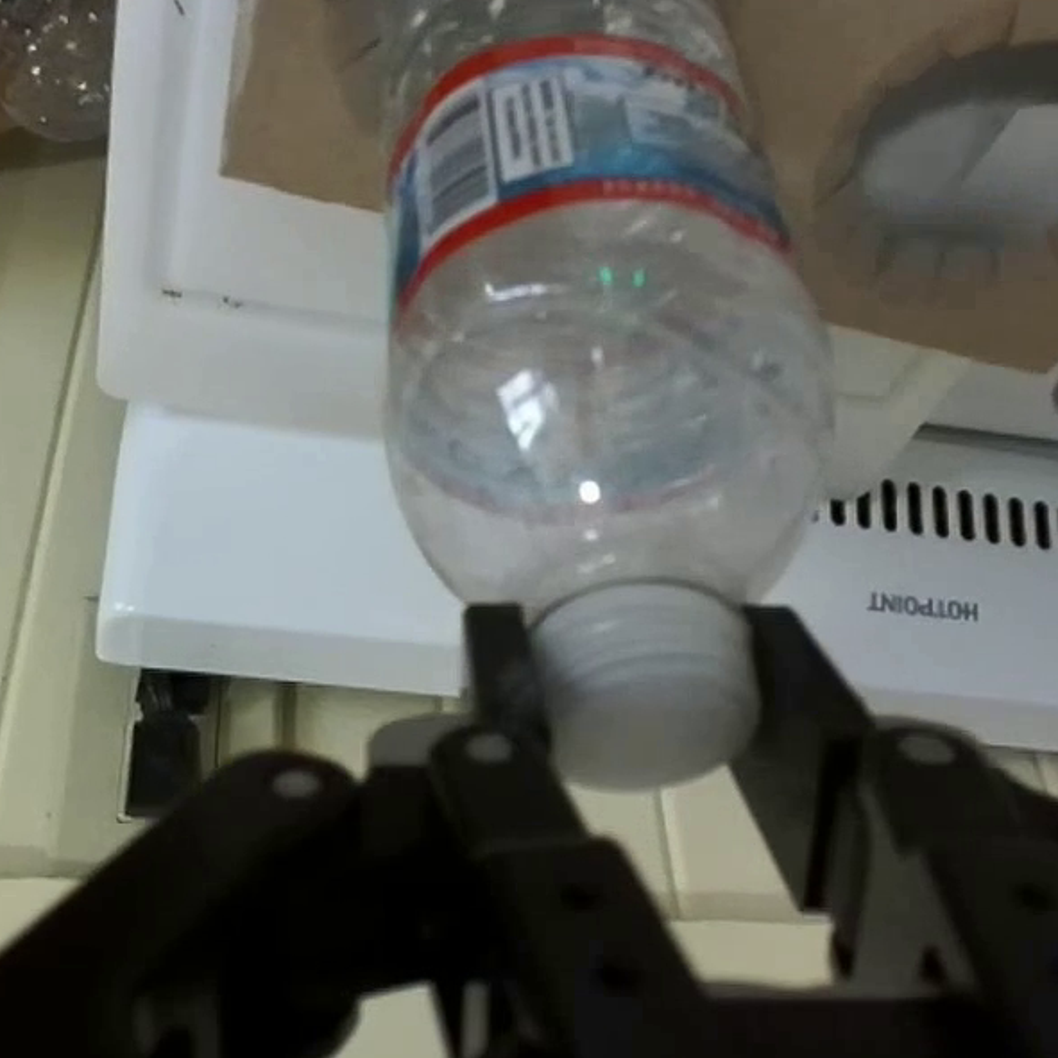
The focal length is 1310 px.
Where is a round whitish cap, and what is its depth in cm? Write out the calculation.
Position in the image: (639, 648)
Edges: (629, 584), (667, 784)
Span in the image = √((667 − 629)² + (784 − 584)²) = 204 px
Actual span ≈ 2.5 cm
Depth = focal length × actual span / span in the image = 1310 × 2.5 / 204 = 16.1 cm
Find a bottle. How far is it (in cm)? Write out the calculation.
Position in the image: (609, 407)
Edges: (388, 350), (827, 346)
Span in the image = √((827 − 388)² + (350 − 346)²) = 439 px
Actual span ≈ 5.9 cm
Depth = focal length × actual span / span in the image = 1310 × 5.9 / 439 = 17.6 cm
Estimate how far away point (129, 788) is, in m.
0.451
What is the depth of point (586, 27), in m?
0.200
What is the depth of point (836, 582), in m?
0.499
